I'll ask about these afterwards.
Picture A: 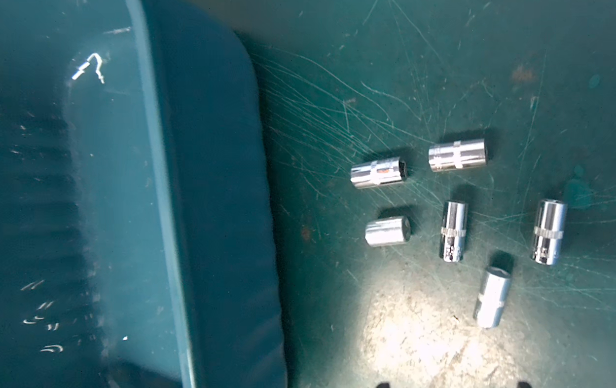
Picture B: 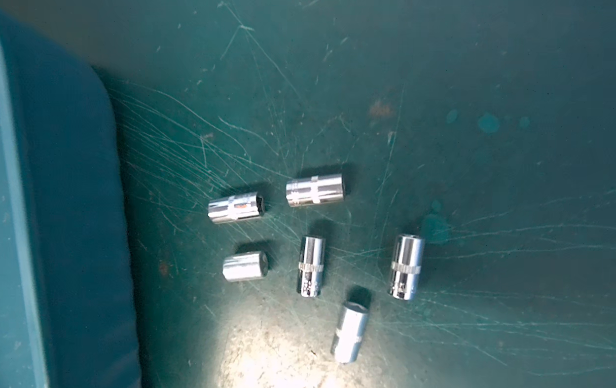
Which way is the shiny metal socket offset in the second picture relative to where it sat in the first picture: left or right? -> left
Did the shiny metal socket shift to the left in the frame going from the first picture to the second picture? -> yes
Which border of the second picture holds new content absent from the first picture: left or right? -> right
